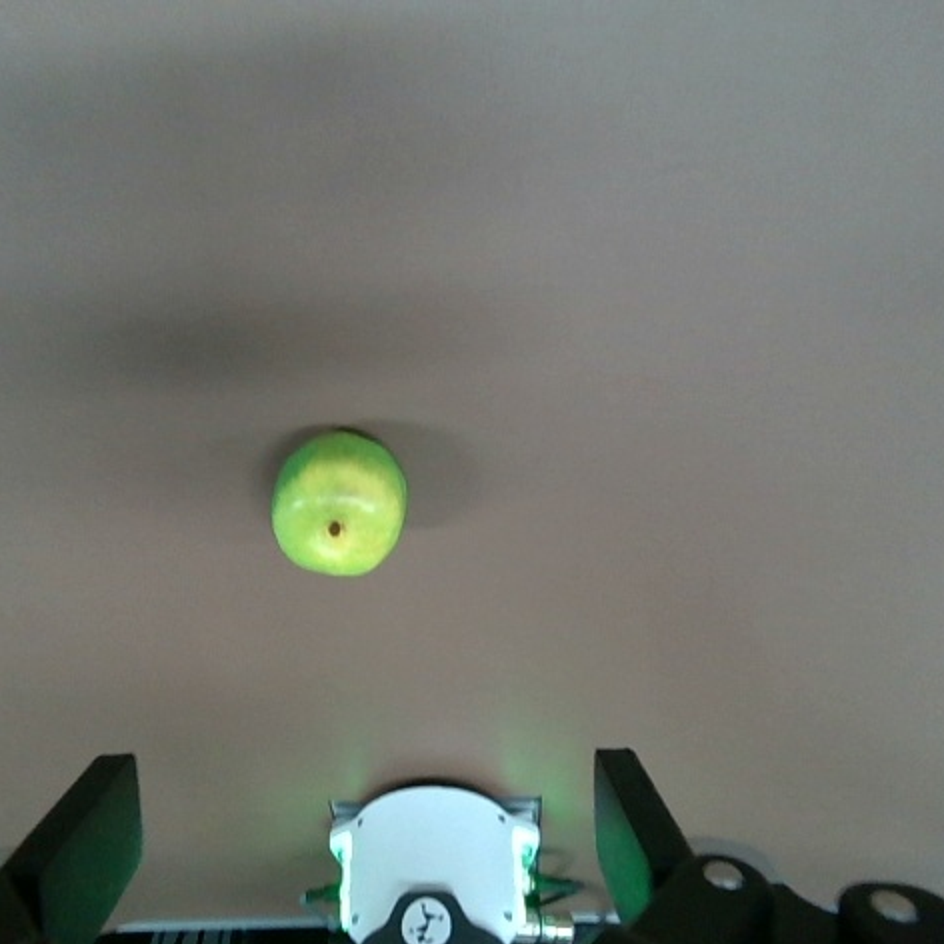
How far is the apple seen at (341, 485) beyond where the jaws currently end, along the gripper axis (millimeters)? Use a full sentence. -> In the gripper's forward direction, the gap from the tips to the apple seen at (341, 485) measures 263 millimeters.
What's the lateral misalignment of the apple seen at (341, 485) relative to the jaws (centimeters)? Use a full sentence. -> The TCP must translate sideways to align with the apple seen at (341, 485), by 2.9 centimeters left.
